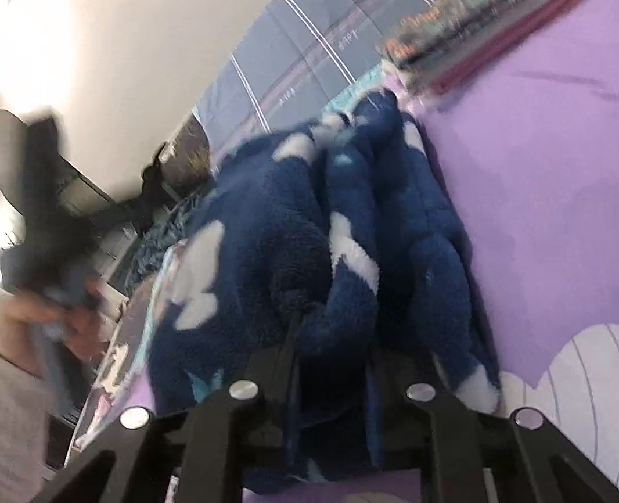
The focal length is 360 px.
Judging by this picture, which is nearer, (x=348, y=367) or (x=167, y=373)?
(x=348, y=367)

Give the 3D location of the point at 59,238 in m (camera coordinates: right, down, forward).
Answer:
(-0.152, -0.006, 0.179)

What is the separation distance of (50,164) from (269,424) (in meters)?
0.226

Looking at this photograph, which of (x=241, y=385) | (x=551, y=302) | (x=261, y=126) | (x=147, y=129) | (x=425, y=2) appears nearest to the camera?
(x=241, y=385)

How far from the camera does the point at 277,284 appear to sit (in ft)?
0.396

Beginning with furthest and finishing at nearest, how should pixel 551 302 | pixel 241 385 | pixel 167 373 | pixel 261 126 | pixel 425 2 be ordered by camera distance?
pixel 261 126 > pixel 425 2 > pixel 167 373 > pixel 551 302 > pixel 241 385

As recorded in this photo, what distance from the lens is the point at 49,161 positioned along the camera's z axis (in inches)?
7.44

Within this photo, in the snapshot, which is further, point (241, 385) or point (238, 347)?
point (238, 347)

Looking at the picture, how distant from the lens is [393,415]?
0.074 metres

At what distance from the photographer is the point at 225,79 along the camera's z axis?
1.158 meters

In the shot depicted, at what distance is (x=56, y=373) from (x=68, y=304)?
0.055 meters

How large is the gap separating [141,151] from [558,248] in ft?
6.256

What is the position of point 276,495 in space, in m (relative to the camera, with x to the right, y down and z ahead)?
(-0.019, 0.132, 0.161)

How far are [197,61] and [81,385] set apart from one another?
4.598 feet

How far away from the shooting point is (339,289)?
103 millimetres

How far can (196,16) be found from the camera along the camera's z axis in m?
1.145

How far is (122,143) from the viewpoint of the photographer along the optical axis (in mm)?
1676

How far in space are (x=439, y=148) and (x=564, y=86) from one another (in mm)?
101

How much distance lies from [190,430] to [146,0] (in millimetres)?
1674

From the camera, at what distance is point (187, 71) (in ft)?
4.300

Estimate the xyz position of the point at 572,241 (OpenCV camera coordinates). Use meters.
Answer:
(0.101, -0.003, 0.110)

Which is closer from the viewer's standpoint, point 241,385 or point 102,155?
point 241,385

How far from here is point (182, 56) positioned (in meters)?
1.271
